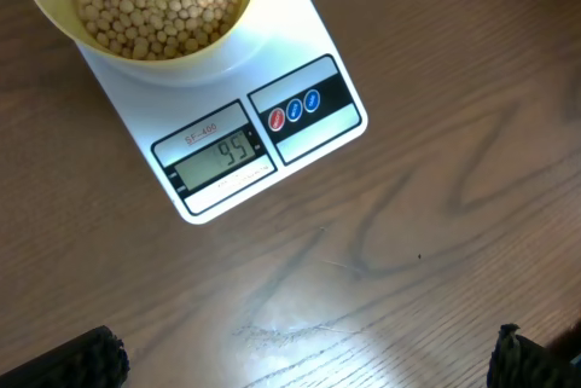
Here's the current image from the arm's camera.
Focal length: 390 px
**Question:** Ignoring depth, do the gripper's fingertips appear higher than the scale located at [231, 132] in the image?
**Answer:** nope

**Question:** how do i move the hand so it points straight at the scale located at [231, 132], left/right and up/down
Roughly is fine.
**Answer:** left 5 centimetres, up 1 centimetre

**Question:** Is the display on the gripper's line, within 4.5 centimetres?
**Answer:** nope

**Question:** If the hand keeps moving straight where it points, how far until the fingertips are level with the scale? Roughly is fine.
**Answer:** 20 centimetres

